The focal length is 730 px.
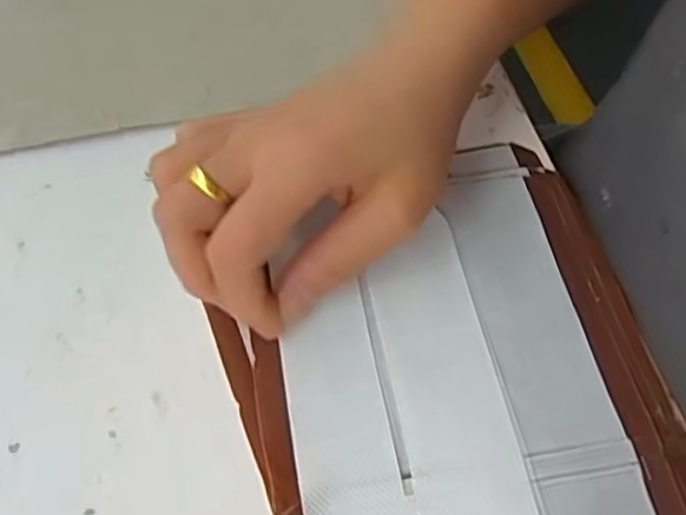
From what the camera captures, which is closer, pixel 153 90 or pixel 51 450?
pixel 51 450

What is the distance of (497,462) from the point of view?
0.241 meters

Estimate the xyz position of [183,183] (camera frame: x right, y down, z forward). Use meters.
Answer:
(-0.052, -0.024, 0.235)

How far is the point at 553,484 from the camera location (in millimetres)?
238

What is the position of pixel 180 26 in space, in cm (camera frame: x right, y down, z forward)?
(-7.9, -11.2, 34.3)

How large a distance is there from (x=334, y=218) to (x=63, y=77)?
0.143 metres

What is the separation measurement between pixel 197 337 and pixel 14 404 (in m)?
0.061

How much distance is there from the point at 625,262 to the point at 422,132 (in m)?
0.079

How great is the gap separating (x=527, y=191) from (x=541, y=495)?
11.6cm

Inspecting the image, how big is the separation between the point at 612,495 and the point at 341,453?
0.084m

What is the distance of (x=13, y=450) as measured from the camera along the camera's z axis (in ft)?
0.784

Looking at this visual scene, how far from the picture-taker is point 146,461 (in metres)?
0.242

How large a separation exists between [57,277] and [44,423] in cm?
5.1

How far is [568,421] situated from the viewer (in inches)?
9.76

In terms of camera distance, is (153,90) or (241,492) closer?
(241,492)

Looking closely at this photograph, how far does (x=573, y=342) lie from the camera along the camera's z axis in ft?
0.855

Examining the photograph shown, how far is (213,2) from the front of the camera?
0.350 metres

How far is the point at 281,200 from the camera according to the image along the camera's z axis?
0.227m

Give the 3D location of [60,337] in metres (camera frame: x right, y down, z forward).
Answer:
(-0.097, 0.026, 0.256)

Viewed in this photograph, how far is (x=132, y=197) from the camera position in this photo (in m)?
0.287
